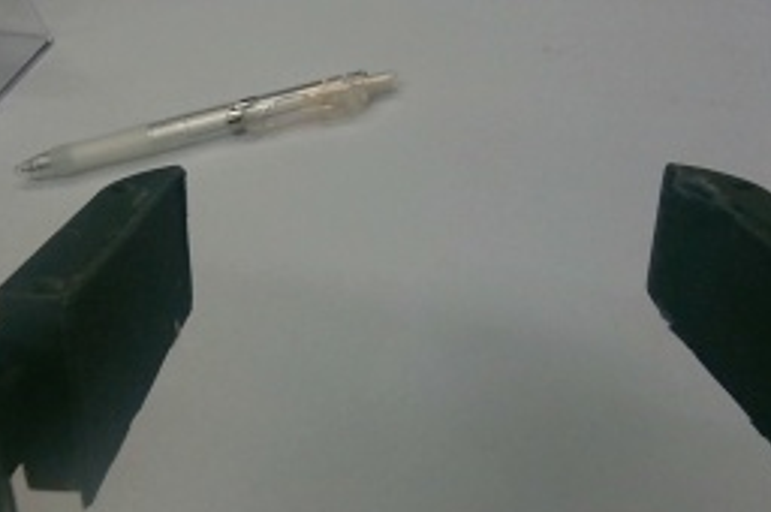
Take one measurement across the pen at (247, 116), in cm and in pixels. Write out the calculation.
Real span ≈ 14.7 cm
Edges: (18, 166), (395, 84)
Apparent span = √((395 − 18)² + (166 − 84)²) = 386 px
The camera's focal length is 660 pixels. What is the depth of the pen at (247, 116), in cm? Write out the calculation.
Depth = focal length × real span / apparent span = 660 × 14.7 / 386 = 25.1 cm
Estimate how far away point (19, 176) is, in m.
0.257
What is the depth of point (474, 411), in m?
0.172
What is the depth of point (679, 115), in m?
0.229
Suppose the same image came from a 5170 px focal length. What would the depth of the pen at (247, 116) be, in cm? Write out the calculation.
Depth = focal length × real span / apparent span = 5170 × 14.7 / 386 = 196.9 cm
